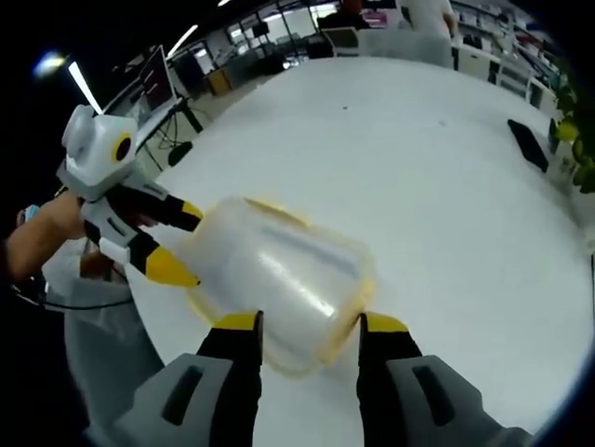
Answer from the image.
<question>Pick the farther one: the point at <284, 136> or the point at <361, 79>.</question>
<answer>Looks like the point at <361, 79>.</answer>
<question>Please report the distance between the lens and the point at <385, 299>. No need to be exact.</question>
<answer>172 mm from the camera.</answer>
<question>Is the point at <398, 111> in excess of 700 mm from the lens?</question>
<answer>nope</answer>
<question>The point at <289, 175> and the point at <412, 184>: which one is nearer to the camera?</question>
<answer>The point at <412, 184> is the nearer one.</answer>
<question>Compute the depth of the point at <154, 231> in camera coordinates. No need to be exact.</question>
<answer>Looks like 349 mm.</answer>
